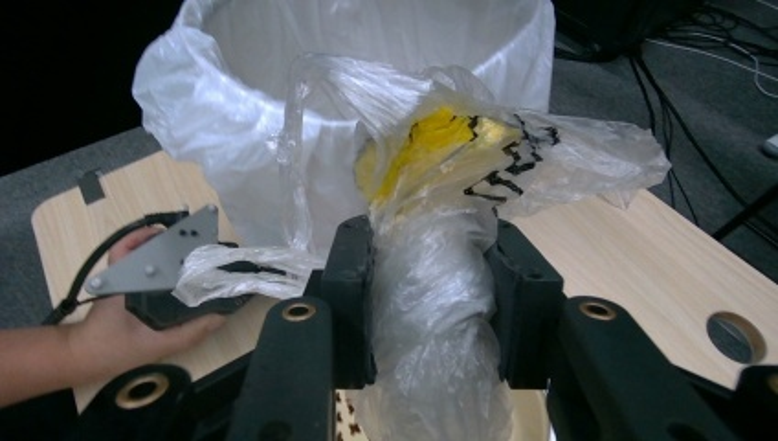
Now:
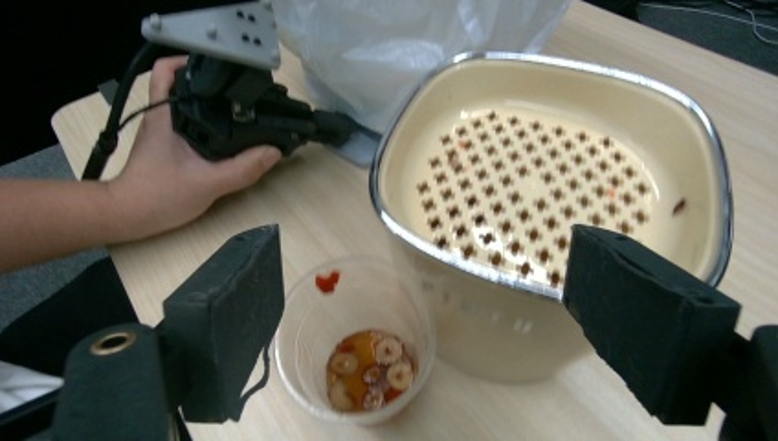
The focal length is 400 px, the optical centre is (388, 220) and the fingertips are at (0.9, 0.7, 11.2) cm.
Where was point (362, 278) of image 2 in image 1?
out of view
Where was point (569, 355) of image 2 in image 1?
out of view
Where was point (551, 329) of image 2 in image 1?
out of view
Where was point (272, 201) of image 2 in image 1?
[223, 340]
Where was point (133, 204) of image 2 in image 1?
[88, 361]
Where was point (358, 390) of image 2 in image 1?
out of view
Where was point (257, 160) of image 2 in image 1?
[203, 327]
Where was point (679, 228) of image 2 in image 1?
out of view
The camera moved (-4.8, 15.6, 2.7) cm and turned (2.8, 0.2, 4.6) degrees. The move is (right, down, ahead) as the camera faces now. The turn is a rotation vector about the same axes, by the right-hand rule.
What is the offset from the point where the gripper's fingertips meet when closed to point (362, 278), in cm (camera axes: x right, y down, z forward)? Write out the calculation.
Same point in image 1: out of view, so can't triangulate
Depth: about 19.8 cm
Right of the camera = (x - centre x) * depth / focal length = (362 - 388) * 19.8 / 400 = -1.3 cm
Down from the camera = (y - centre y) * depth / focal length = (278 - 220) * 19.8 / 400 = 2.9 cm
From the fingertips = (right, down, depth) - fingertips = (-1.3, 2.9, 19.8) - (0.9, 0.7, 11.2) = (-2.2, 2.2, 8.6) cm
Between the fingers? no
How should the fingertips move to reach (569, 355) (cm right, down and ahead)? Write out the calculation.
Same point in image 1: out of view, so can't triangulate
Depth: about 19.5 cm
Right of the camera = (x - centre x) * depth / focal length = (569 - 388) * 19.5 / 400 = 8.8 cm
Down from the camera = (y - centre y) * depth / focal length = (355 - 220) * 19.5 / 400 = 6.6 cm
From the fingertips = (right, down, depth) - fingertips = (8.8, 6.6, 19.5) - (0.9, 0.7, 11.2) = (7.9, 5.9, 8.3) cm
Between the fingers? no
